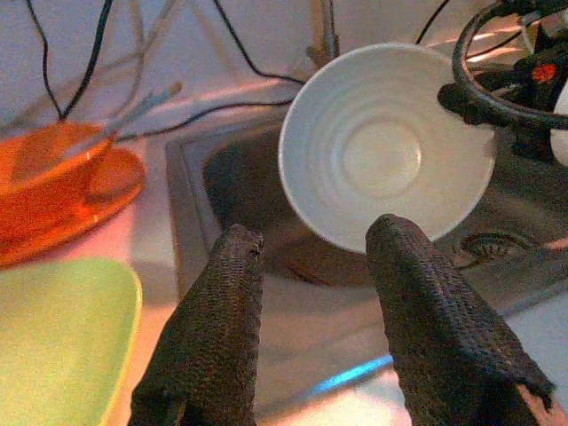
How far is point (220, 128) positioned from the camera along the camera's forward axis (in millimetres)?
479

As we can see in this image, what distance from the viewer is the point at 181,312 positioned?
0.222 feet

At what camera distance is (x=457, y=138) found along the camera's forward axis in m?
0.280

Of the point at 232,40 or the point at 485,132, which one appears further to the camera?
the point at 232,40

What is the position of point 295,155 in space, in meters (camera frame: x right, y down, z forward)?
(0.008, -0.053, 0.303)

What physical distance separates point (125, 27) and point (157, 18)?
0.134 ft

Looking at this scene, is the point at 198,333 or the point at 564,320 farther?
the point at 564,320

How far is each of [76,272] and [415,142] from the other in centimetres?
27.5

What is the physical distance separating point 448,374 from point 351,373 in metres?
0.101

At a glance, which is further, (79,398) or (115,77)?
(115,77)

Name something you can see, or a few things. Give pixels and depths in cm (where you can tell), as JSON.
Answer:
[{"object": "orange bowl", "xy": [41, 169]}, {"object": "grey sink", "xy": [231, 177], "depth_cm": 43.6}, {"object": "white bowl", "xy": [382, 150], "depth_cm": 31.6}, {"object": "green plate", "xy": [57, 337], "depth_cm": 19.2}, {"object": "orange plate", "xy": [98, 191], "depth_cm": 34.1}]

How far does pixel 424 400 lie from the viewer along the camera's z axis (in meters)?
0.067

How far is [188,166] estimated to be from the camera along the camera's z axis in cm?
39.1

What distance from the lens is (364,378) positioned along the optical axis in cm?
15.3

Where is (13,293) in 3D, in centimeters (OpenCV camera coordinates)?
(-17.0, 4.7, 22.1)

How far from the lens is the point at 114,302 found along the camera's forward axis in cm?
19.4

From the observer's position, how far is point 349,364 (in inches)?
6.16

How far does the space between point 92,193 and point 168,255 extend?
0.140 meters
